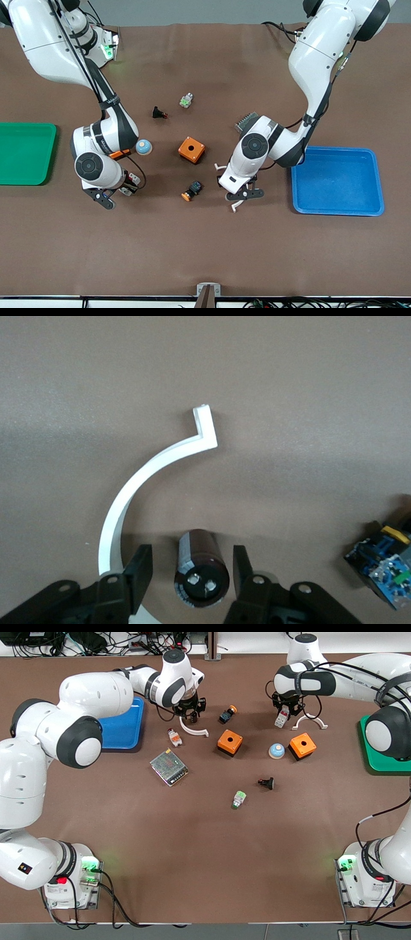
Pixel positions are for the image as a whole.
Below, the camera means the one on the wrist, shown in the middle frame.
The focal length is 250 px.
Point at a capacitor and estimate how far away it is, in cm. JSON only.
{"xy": [201, 568], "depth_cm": 13.1}
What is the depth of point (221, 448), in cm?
17.1
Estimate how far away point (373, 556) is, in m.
0.171
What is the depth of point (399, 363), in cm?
17.7
